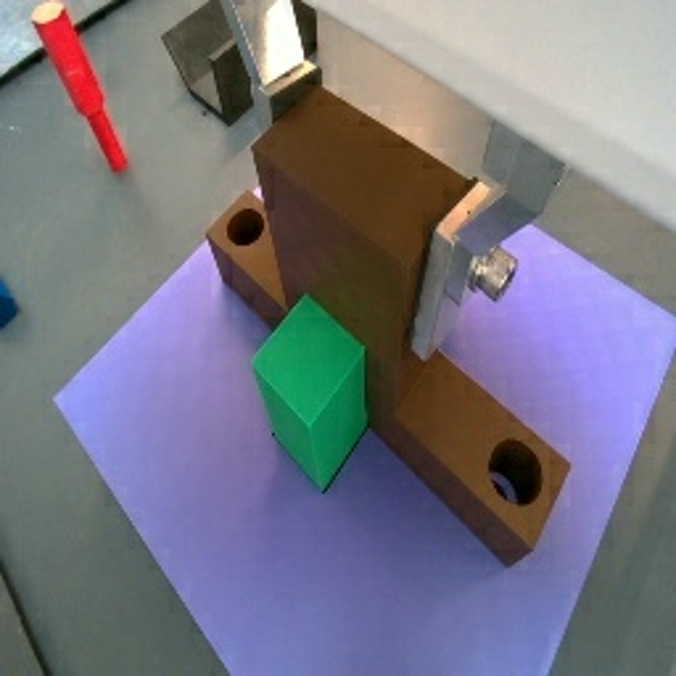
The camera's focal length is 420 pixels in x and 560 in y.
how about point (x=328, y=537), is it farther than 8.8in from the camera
no
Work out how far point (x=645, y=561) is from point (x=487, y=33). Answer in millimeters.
Straight line: 239mm.
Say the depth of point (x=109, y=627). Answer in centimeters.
Close to 22cm.
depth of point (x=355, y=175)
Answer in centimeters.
The depth is 13cm.
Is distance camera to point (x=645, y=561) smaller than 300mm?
yes
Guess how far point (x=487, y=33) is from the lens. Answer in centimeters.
I'd estimate 6cm.
